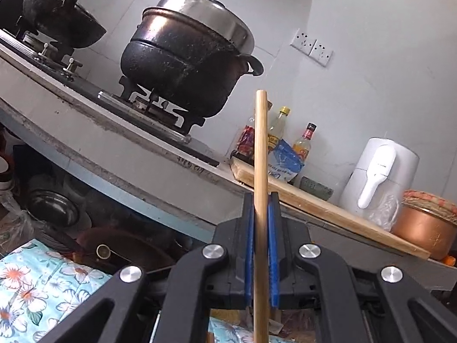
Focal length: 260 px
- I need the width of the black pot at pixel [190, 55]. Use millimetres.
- Best guess: 162 millimetres.
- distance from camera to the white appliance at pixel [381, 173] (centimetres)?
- Somewhere near 78 centimetres.
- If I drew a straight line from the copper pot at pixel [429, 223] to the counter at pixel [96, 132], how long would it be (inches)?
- That's roughly 29 inches.
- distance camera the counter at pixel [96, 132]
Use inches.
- I'd estimate 12 inches.
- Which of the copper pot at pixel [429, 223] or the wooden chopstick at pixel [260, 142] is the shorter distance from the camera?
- The wooden chopstick, it seems.
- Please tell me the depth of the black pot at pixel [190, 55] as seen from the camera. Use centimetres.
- Somewhere near 47 centimetres.
